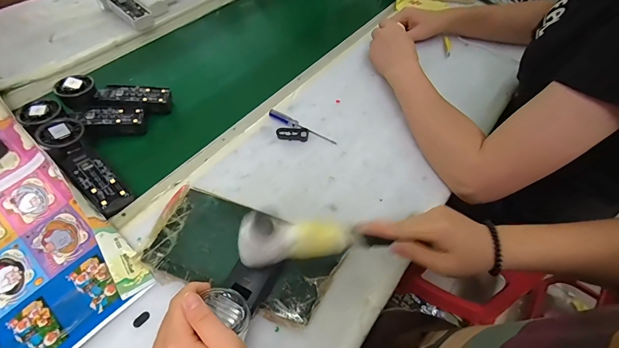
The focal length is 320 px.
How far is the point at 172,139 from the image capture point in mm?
583

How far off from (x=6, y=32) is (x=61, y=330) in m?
0.661

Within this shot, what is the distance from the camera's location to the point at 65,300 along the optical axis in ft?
1.164

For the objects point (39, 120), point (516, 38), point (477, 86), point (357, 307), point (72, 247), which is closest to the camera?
point (357, 307)

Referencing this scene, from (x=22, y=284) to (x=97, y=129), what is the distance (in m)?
0.229

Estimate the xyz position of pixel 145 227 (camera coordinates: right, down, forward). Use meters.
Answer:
(-0.215, 0.070, 0.416)

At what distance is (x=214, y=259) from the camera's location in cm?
37.3

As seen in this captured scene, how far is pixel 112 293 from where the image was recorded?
0.360 metres

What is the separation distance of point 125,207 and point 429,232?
1.282 ft

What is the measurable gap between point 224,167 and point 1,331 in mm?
303

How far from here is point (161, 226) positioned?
396 millimetres

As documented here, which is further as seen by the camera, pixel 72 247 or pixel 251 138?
pixel 251 138

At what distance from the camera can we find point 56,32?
2.132 ft

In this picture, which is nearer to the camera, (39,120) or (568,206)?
(39,120)

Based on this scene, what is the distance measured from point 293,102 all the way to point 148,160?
0.890 feet

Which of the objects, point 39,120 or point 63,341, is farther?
point 39,120

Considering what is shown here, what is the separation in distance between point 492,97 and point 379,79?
0.230 meters

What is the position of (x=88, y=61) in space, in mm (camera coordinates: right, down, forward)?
(-430, -219, 618)

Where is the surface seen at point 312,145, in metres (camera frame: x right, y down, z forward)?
(0.005, -0.045, 0.501)

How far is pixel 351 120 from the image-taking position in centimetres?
53.1

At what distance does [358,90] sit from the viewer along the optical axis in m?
0.580

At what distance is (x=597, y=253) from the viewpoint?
308 mm

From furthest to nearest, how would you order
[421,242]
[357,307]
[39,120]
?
[39,120]
[357,307]
[421,242]
